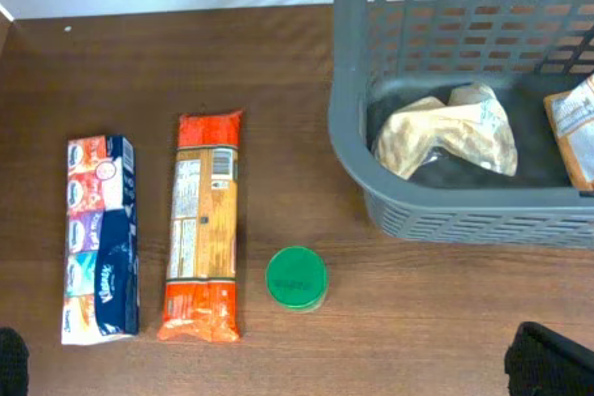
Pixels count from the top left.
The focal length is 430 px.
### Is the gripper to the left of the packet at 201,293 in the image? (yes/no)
no

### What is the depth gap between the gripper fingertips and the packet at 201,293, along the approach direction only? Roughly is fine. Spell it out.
three hundred thirty-eight millimetres

